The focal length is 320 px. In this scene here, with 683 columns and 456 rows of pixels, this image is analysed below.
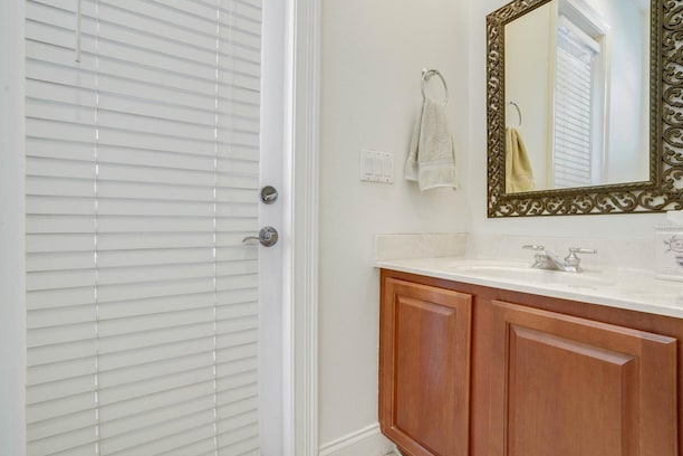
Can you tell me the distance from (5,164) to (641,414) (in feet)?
4.83

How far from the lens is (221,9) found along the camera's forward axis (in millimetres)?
1009

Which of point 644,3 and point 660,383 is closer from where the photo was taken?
point 660,383

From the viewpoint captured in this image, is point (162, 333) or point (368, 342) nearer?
point (162, 333)

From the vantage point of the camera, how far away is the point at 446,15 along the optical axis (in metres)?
1.51

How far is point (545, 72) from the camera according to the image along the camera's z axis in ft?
4.24

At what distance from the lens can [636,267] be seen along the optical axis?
104cm

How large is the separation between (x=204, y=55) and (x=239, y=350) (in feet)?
3.10

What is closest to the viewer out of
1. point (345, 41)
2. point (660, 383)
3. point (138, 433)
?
point (660, 383)

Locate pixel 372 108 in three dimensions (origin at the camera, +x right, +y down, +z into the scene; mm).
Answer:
(122, -476, 1279)

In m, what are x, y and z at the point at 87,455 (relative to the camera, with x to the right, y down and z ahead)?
(-0.68, 0.61, 0.85)

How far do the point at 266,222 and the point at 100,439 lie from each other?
0.75m

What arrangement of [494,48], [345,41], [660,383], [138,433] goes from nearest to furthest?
[660,383]
[138,433]
[345,41]
[494,48]

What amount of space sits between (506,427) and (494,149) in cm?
110

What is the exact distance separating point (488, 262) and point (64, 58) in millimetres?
1572

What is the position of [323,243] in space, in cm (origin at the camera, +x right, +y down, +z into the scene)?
(-7, 6, 117)

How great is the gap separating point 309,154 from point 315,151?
1.0 inches

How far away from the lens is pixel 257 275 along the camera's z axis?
109 cm

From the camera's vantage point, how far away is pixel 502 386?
2.77ft

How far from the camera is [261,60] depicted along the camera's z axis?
3.55 feet

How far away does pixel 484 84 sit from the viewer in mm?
1509

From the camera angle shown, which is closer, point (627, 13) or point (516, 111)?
point (627, 13)

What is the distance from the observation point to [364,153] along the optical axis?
125cm
